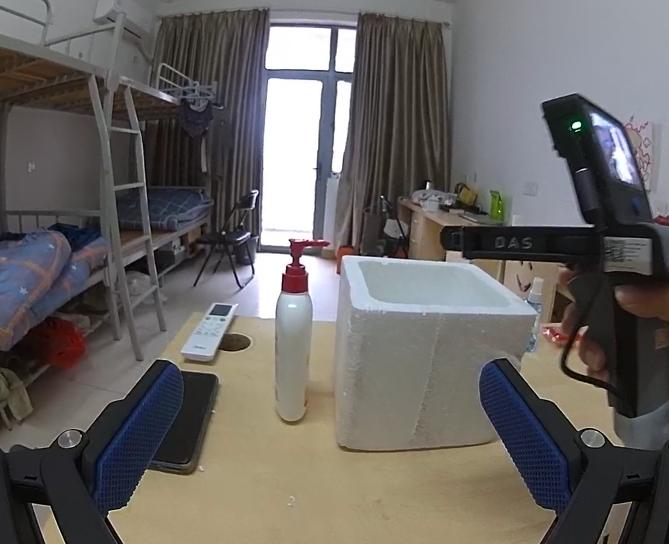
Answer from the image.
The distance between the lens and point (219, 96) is 11.0 feet.
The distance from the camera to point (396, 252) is 10.5 feet.
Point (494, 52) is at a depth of 7.8 feet.
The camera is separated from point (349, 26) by 10.9 feet.
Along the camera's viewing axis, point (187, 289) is 8.9 feet out.
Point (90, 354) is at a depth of 5.3 feet.
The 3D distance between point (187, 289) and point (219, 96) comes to 6.9 feet.
